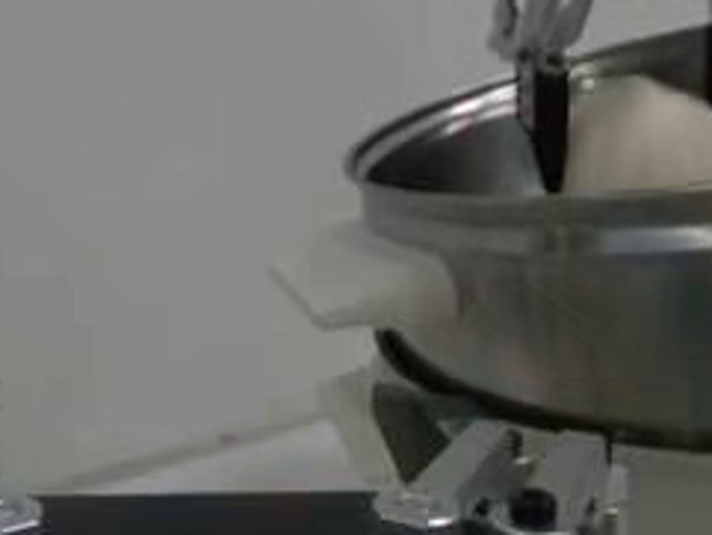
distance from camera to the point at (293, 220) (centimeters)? 66.8 centimeters
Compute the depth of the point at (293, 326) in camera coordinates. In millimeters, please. 686 millimeters
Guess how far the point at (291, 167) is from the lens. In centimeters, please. 65.6 centimeters
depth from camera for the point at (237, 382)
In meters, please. 0.684 meters
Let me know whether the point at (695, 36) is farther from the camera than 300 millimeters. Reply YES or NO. YES
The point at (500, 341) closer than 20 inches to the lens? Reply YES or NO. YES
